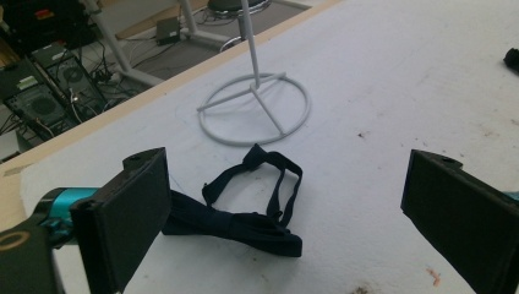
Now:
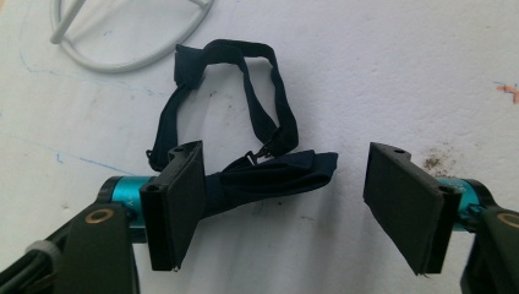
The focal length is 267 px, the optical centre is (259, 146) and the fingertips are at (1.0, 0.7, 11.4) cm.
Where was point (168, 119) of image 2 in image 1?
[225, 177]
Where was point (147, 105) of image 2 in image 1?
[219, 164]
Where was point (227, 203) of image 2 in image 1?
[226, 231]
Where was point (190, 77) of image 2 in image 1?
[251, 163]
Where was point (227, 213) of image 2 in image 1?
[221, 244]
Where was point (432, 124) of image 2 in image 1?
[374, 267]
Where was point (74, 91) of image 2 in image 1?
[188, 136]
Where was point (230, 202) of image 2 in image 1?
[229, 231]
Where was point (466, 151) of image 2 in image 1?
out of view
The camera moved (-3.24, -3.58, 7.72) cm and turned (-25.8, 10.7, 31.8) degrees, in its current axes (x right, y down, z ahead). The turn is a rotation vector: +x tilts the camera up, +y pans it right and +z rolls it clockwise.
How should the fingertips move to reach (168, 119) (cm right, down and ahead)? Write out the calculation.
Match in image 1: (225, 177)
Lens distortion: small
Without the rotation = (225, 177) rotated by (25.8, -10.7, -31.8) degrees = (161, 88)
Parallax in y = 88 − 119 = -31 px
Pixels from centre = 88 − 146 = -58 px
Depth = (focal length × move down − pixels from centre × move ahead) ÷ parallax = (267 × (-3.58) − (-58) × 7.72) ÷ (-31) = (-955.86 − (-447.76)) ÷ (-31) = -508.1 ÷ (-31) = 16.4 cm
Right of the camera = (x − centre x) × depth ÷ focal length = (168 − 259) × 16.4 ÷ 267 = -5.6 cm
Down from the camera = (y − centre y) × depth ÷ focal length = (119 − 146) × 16.4 ÷ 267 = -1.7 cm
From the fingertips = (right, down, depth) − fingertips = (-5.6, -1.7, 16.4) − (1.0, 0.7, 11.4) = (-6.6, -2.4, 5.0) cm
Would closing now pinch that exact spot? no
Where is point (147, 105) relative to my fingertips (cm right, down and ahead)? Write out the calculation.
Match in image 1: (219, 164)
Lens distortion: small
Without the rotation = (219, 164) rotated by (25.8, -10.7, -31.8) degrees = (146, 79)
Parallax in y = 79 − 105 = -26 px
Pixels from centre = 79 − 146 = -67 px
Depth = (focal length × move down − pixels from centre × move ahead) ÷ parallax = (267 × (-3.58) − (-67) × 7.72) ÷ (-26) = (-955.86 − (-517.24)) ÷ (-26) = -438.62 ÷ (-26) = 16.9 cm
Right of the camera = (x − centre x) × depth ÷ focal length = (147 − 259) × 16.9 ÷ 267 = -7.1 cm
Down from the camera = (y − centre y) × depth ÷ focal length = (105 − 146) × 16.9 ÷ 267 = -2.6 cm
From the fingertips = (right, down, depth) − fingertips = (-7.1, -2.6, 16.9) − (1.0, 0.7, 11.4) = (-8.1, -3.3, 5.5) cm
Would closing now pinch that exact spot? no
